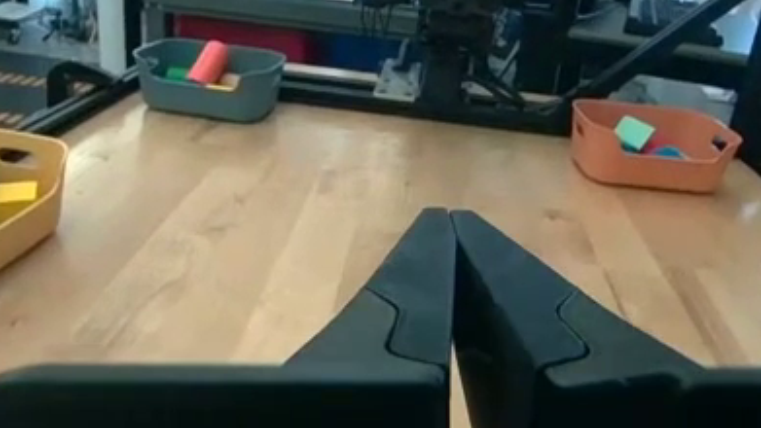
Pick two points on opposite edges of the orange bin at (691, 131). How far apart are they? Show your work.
Physical size: about 15.5 cm
Edges: (572, 138), (735, 155)
Size in the image = sqrt((735 - 572)^2 + (155 - 138)^2) = 164 px
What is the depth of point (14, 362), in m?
0.322
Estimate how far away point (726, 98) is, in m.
1.030
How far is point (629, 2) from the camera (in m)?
1.301
